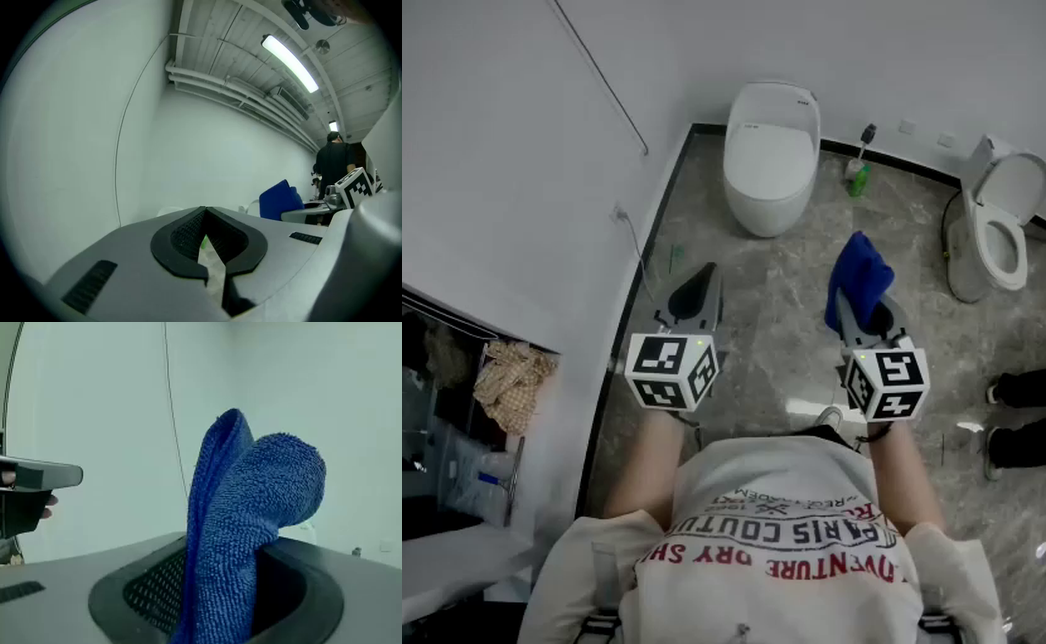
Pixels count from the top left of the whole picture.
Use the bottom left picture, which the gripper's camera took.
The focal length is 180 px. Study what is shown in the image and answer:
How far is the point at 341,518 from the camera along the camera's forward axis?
116.4 centimetres

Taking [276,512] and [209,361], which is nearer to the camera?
[276,512]

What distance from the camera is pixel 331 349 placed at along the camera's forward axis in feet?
2.971

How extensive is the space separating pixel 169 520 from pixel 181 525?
121 millimetres

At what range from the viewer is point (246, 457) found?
9.3 cm

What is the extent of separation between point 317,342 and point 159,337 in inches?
45.47

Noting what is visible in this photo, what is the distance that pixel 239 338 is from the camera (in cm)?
135.7

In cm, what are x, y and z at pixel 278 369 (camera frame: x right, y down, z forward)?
(62.6, -90.0, 120.8)

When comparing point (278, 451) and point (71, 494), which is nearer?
point (278, 451)

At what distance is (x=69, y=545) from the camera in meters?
0.692

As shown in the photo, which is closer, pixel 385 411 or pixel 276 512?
pixel 276 512

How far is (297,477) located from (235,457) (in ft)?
0.115

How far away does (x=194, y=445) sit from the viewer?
1205mm

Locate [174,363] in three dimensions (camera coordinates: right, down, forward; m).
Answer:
(-0.179, -0.710, 0.957)

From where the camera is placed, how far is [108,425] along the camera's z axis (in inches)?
29.65

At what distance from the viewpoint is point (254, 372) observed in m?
1.353

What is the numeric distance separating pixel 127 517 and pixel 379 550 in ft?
5.515
